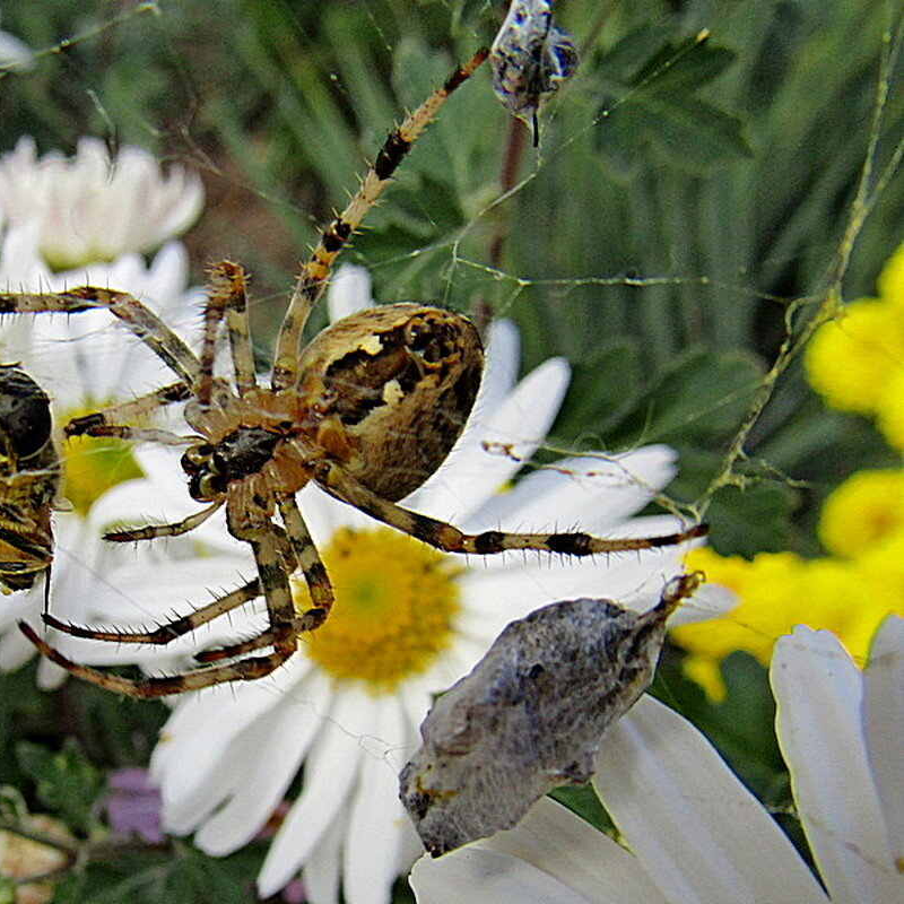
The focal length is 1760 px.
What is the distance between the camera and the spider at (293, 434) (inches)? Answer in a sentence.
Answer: The distance between the lens and the spider at (293, 434) is 4.0 inches.
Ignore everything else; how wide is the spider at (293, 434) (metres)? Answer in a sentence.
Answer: The width of the spider at (293, 434) is 0.027 metres.
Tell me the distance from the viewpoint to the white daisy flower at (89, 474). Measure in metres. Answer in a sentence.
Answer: The camera sees the white daisy flower at (89, 474) at a depth of 0.128 metres.
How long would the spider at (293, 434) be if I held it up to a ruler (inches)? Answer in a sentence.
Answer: Along its longest axis, the spider at (293, 434) measures 1.7 inches.
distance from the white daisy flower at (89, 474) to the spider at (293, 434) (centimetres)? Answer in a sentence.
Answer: Between the white daisy flower at (89, 474) and the spider at (293, 434), the distance is 3.0 centimetres.
